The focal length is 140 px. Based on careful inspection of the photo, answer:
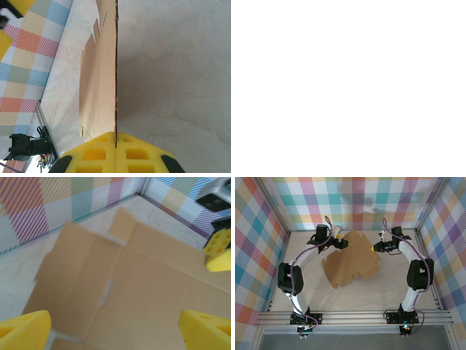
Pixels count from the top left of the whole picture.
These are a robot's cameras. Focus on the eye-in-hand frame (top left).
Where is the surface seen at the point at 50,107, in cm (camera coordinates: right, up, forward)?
(-28.7, -9.4, 64.6)

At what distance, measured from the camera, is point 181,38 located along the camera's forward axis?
0.249 metres

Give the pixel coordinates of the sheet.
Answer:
(104, 72)

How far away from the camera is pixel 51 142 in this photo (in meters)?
0.569

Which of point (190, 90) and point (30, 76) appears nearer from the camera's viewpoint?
point (190, 90)

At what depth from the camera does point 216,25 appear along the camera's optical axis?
21.1 centimetres

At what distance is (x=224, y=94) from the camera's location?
19.2cm

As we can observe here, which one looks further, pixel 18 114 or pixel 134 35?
pixel 18 114

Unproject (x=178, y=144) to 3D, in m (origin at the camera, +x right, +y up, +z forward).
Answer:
(0.104, -0.092, 0.225)

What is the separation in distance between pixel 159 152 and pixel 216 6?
0.834 feet

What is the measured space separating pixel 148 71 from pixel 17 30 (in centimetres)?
64.0

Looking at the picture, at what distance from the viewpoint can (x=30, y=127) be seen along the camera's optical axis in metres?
0.842

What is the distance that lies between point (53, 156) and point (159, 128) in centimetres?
45.3

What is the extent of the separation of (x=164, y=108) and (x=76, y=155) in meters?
0.216

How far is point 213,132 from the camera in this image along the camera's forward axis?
19.5 centimetres

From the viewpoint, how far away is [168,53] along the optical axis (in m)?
0.262

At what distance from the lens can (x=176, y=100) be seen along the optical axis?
0.781 ft

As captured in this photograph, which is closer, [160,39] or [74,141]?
[160,39]
